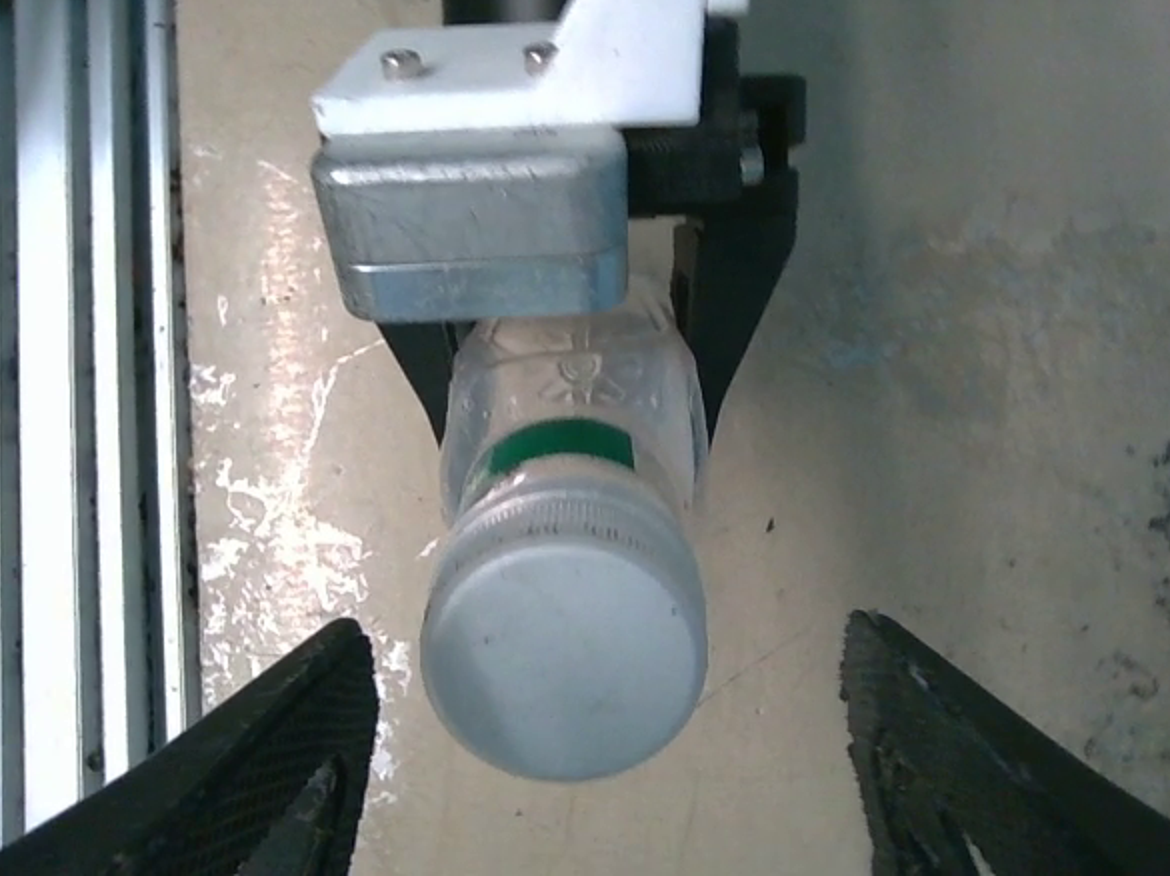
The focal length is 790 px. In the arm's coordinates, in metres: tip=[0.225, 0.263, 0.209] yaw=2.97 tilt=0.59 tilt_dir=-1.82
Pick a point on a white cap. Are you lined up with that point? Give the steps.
White cap: pixel (563, 651)
Going straight down, the gripper lands at: (606, 646)
Gap right in the picture: about -0.005 m
Gap up in the picture: about -0.001 m
Picture right, in the arm's axes = (cos(yaw), sin(yaw)) = (cos(2.97), sin(2.97)) = (-0.985, 0.171)
Picture up, in the arm's axes = (-sin(yaw), cos(yaw)) = (-0.171, -0.985)
Move = gap right * picture right + gap up * picture up = -0.005 * (-0.985, 0.171) + (-0.001) * (-0.171, -0.985) = (0.005, 0.000) m
New position = tip + move = (0.225, 0.263) + (0.005, 0.000) = (0.230, 0.263) m
Distance to move = sqrt(0.005^2 + 0.000^2) = 0.005 m
Lined up (within 0.02 m)? 0.005 < 0.02, so yes
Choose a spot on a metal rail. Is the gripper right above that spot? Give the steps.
Metal rail: pixel (73, 561)
Going straight down, the gripper lands at: (606, 646)
Gap right in the picture: about -0.195 m
Gap up in the picture: about -0.009 m (measured in the arm's xy plane; from this camera angle, the point appears above the landing spot)
Picture right, in the arm's axes = (cos(yaw), sin(yaw)) = (cos(2.97), sin(2.97)) = (-0.985, 0.171)
Picture up, in the arm's axes = (-sin(yaw), cos(yaw)) = (-0.171, -0.985)
Move = gap right * picture right + gap up * picture up = -0.195 * (-0.985, 0.171) + (-0.009) * (-0.171, -0.985) = (0.194, -0.024) m
New position = tip + move = (0.225, 0.263) + (0.194, -0.024) = (0.419, 0.239) m
Distance to move = sqrt(0.194^2 + (-0.024)^2) = 0.195 m
Lined up (within 0.02 m)? 0.195 >= 0.02, so no
